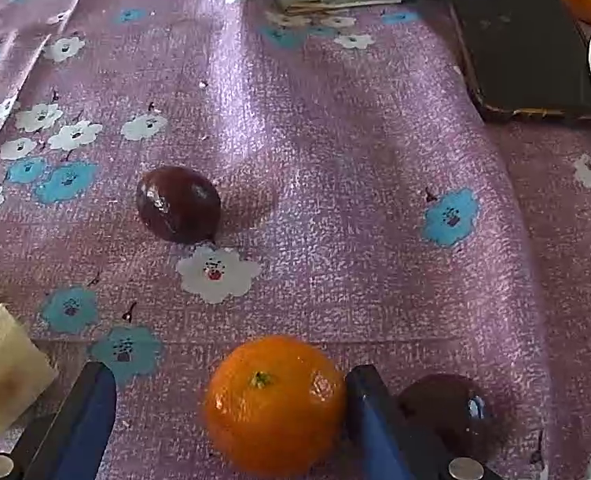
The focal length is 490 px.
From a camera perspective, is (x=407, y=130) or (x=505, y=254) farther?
(x=407, y=130)

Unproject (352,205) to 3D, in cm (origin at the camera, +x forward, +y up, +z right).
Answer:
(16.7, 1.2, 2.0)

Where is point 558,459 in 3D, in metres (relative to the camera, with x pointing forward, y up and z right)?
(0.106, -0.057, 0.073)

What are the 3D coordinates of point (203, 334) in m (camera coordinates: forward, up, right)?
(0.143, -0.029, -0.027)

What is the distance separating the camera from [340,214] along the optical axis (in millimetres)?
165

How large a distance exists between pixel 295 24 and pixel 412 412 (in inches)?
8.73

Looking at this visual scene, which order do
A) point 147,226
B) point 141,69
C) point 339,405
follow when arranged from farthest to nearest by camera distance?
point 141,69
point 147,226
point 339,405

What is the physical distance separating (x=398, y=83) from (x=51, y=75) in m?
0.189

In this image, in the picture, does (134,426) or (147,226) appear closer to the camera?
(134,426)

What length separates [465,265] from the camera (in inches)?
5.97

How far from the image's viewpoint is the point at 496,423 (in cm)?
11.2

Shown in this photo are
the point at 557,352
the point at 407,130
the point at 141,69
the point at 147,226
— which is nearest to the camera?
the point at 557,352

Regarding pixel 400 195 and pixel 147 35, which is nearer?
pixel 400 195

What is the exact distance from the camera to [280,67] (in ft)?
0.682

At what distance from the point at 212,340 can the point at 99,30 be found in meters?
0.239

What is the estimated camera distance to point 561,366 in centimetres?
12.7

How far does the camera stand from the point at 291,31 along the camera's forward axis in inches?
9.62

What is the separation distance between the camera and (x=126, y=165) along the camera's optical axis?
0.191 metres

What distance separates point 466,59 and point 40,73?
0.233 m

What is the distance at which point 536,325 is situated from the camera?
0.407ft

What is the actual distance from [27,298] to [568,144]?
0.233 meters

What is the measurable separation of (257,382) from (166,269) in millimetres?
66

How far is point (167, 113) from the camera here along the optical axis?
212 mm
